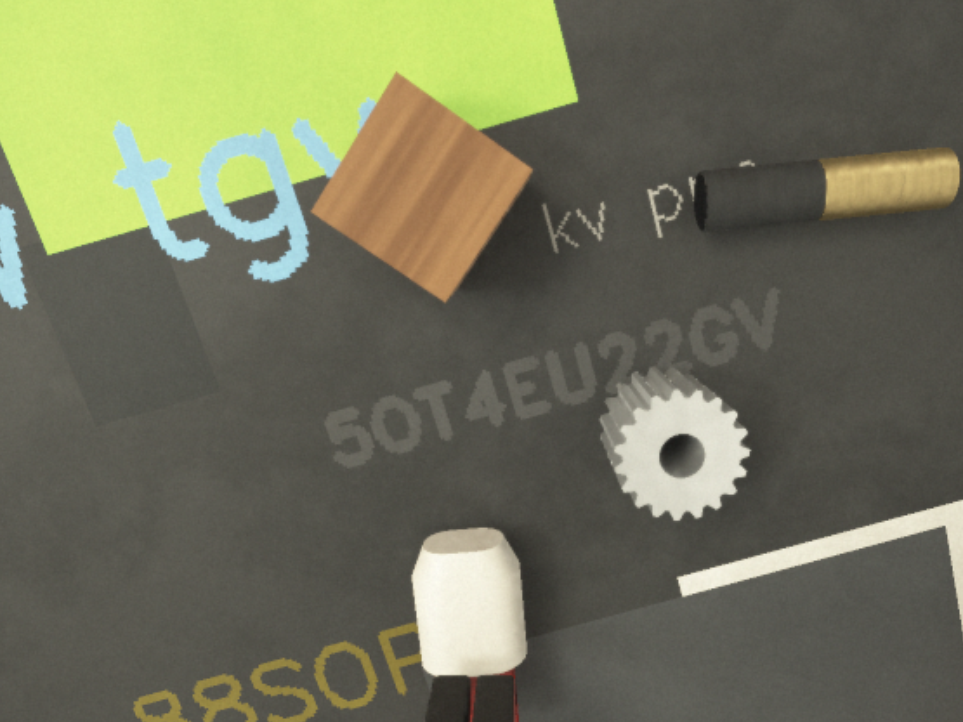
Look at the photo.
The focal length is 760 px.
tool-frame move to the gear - 4 cm right, 4 cm up, 1 cm forward.
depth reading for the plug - 14 cm.
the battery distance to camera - 13 cm.
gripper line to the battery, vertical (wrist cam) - 9 cm up.
